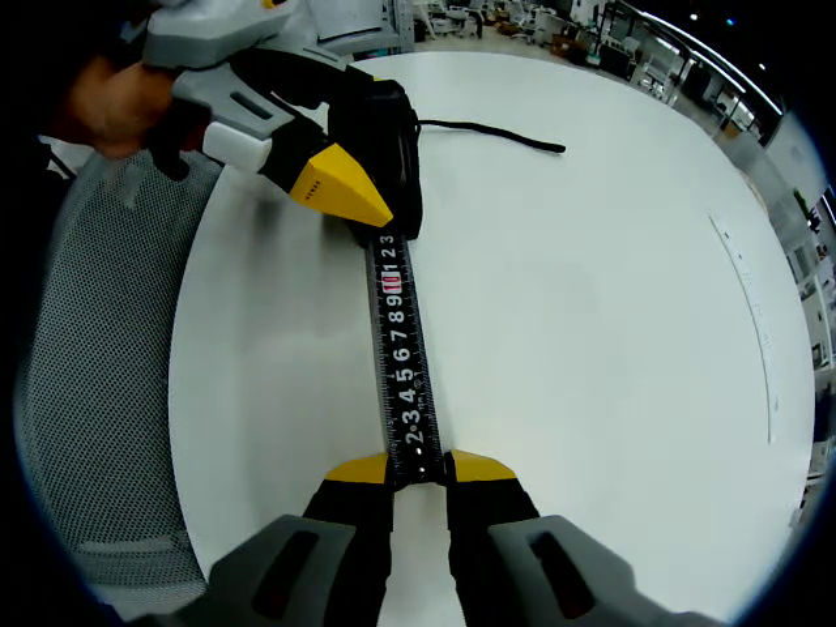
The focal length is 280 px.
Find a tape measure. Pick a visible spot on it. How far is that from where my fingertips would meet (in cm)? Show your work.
Where the fingertips would meet: pixel (431, 449), depth ≈ 12.5 cm
Tape measure: pixel (408, 408), depth ≈ 11.9 cm
Forward = object depth − fingertip depth = 11.9 − 12.5 = -0.6 cm
Right of the fingertips ≈ -1.1 cm
Down from the fingertips ≈ -2.4 cm
Total distance = √(forward² + right² + down²) = √((-0.6)² + (-1.1)² + (-2.4)²) = 2.7 cm
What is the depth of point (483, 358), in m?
0.14
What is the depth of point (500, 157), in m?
0.19
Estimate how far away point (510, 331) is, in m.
0.14
